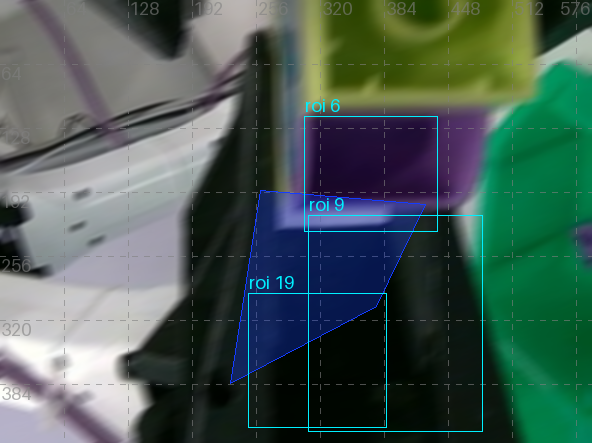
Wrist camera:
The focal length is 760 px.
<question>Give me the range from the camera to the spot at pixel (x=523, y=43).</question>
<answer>0.098 m</answer>
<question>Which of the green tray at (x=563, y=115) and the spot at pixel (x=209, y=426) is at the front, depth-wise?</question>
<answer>the spot at pixel (x=209, y=426)</answer>
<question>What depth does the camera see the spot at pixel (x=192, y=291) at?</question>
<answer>0.198 m</answer>
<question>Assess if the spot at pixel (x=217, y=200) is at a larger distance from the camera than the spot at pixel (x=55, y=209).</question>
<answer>no</answer>
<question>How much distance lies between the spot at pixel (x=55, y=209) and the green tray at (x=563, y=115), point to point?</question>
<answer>0.316 m</answer>
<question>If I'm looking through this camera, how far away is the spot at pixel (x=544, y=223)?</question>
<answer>0.516 m</answer>
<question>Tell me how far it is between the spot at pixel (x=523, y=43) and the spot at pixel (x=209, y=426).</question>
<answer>0.109 m</answer>
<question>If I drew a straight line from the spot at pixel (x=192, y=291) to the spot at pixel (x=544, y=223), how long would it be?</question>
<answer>0.375 m</answer>
